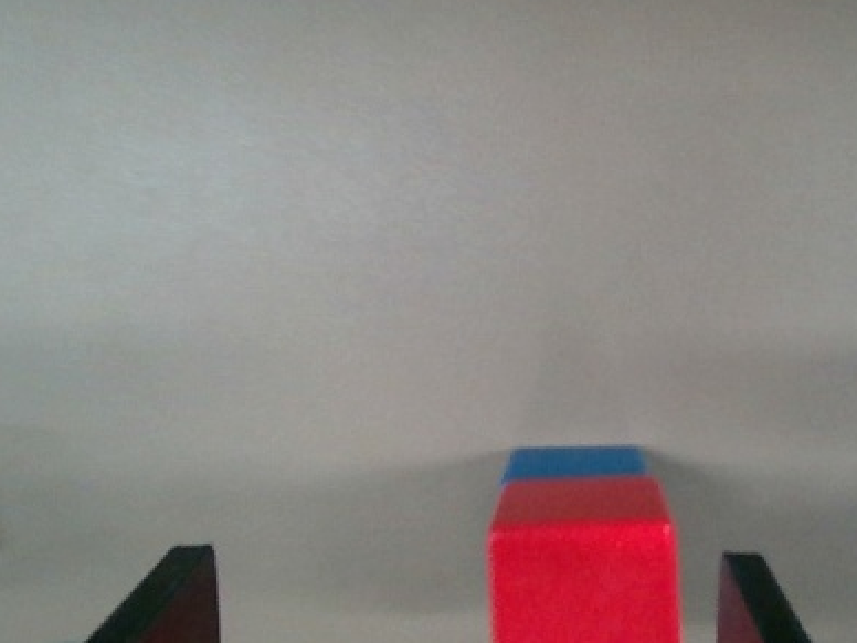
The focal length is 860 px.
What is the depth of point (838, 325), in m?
0.319
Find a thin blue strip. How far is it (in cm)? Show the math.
Position in the image: (575, 465)
Endpoints: (507, 467), (644, 458)
Apparent span = sqrt((644 - 507)^2 + (467 - 458)^2) = 137 px
Physical span: about 4.9 cm
Distance from the camera = focal length * physical span / apparent span = 860 * 4.9 / 137 = 30.8 cm
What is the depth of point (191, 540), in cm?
33.7
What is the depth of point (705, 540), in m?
0.322
